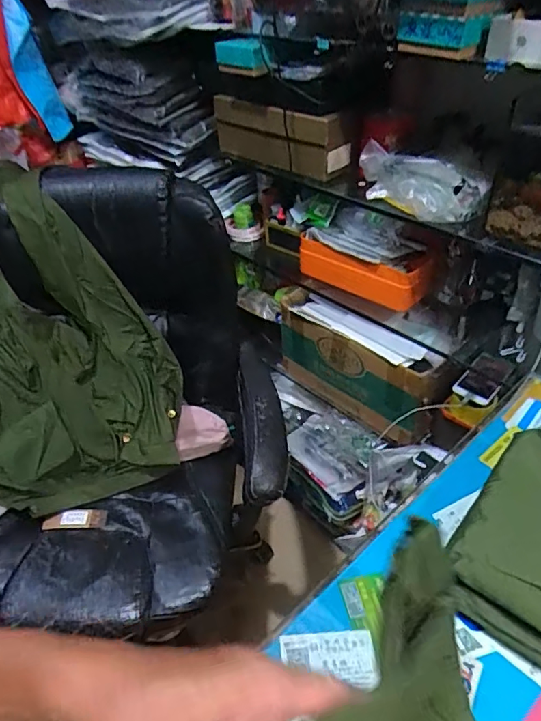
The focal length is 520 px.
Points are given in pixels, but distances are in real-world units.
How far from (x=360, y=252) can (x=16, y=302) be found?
2.514ft

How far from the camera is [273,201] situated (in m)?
1.330

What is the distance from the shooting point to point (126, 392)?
116.1cm

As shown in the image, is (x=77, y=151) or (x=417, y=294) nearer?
(x=417, y=294)

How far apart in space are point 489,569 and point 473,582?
20 mm

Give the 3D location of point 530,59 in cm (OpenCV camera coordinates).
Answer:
(34.3, -39.8, 68.3)

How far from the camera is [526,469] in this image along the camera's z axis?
560 mm

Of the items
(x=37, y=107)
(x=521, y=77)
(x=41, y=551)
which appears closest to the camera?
(x=521, y=77)

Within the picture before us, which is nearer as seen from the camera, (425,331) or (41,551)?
(41,551)

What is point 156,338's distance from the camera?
112.0cm

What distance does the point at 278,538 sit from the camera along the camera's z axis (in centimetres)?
158.2

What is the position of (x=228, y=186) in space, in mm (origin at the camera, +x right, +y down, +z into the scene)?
(-113, -466, 1385)

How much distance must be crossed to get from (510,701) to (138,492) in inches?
33.13

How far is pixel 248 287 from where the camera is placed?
1636mm

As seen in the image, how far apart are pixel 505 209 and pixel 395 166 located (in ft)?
0.651

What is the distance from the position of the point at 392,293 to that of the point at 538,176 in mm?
416

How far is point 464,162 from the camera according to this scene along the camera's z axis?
2.941 ft

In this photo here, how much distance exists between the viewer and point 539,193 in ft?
2.532

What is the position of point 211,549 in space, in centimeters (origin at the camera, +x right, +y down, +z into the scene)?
(-11.9, 38.0, 103.6)

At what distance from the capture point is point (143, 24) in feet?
3.572

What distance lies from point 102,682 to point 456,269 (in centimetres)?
99.7

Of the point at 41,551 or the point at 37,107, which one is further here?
the point at 37,107

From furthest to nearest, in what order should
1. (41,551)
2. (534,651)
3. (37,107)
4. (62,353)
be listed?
(37,107) > (62,353) > (41,551) > (534,651)
